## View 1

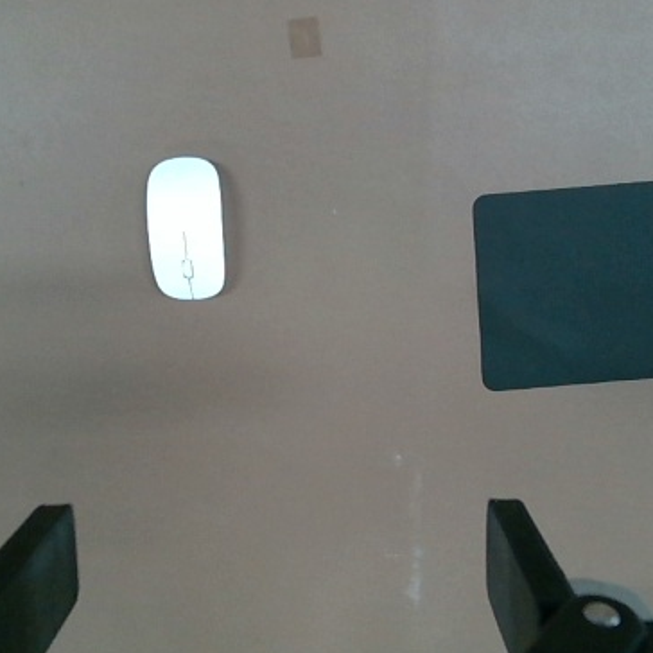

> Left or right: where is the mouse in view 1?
left
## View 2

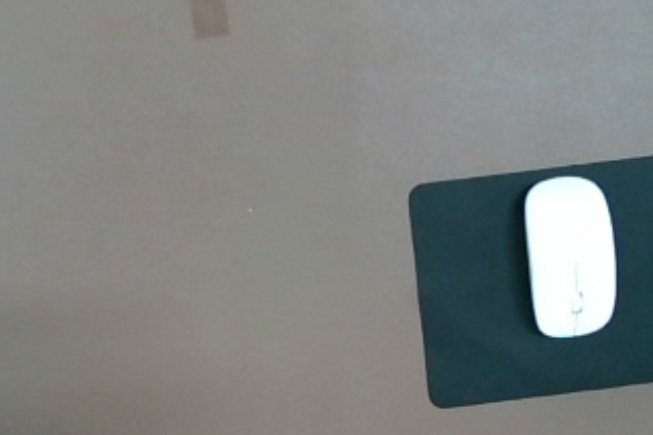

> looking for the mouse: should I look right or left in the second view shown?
right
